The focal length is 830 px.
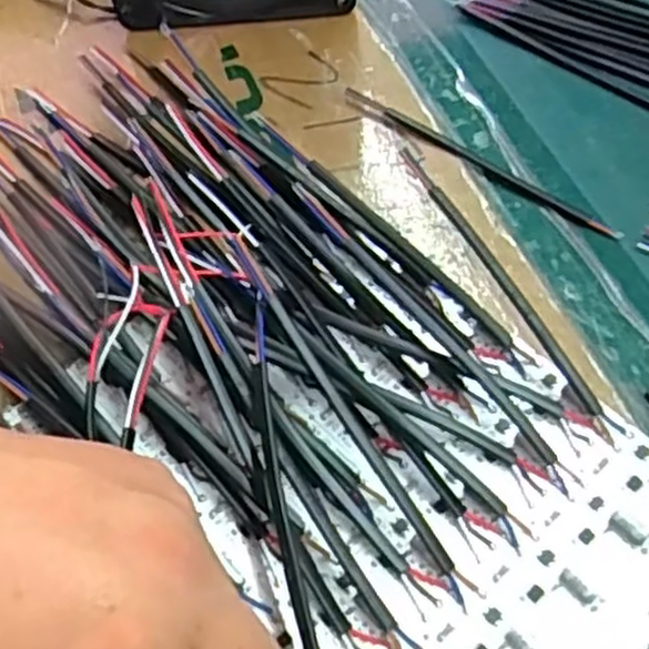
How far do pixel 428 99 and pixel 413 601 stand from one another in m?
0.230

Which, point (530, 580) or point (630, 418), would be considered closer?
point (530, 580)

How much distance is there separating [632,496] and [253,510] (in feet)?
0.414

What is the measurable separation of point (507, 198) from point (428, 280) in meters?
0.063

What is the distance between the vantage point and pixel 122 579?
184 millimetres

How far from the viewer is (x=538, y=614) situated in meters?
0.255

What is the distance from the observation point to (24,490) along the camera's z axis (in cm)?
19.5

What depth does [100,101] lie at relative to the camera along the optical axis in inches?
15.36

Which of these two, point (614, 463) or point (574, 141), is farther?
point (574, 141)

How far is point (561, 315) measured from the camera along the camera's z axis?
315mm

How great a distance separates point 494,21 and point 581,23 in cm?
4.3

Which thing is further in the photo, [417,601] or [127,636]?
[417,601]

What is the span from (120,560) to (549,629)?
138 millimetres

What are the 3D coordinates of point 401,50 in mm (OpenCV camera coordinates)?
(38, -136, 407)

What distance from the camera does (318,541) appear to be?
0.889ft

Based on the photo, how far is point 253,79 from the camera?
0.399m

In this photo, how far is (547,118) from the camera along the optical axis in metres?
0.373

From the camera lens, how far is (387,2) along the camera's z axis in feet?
1.408

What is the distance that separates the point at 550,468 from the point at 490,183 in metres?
0.133

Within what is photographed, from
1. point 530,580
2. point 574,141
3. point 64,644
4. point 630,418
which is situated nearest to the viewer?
point 64,644

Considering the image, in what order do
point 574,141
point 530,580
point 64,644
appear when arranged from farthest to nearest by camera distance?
point 574,141 → point 530,580 → point 64,644

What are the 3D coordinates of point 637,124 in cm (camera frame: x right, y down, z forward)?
(14.2, -9.0, 36.8)

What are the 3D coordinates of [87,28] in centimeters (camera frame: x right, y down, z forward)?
(-12.1, -15.1, 42.4)
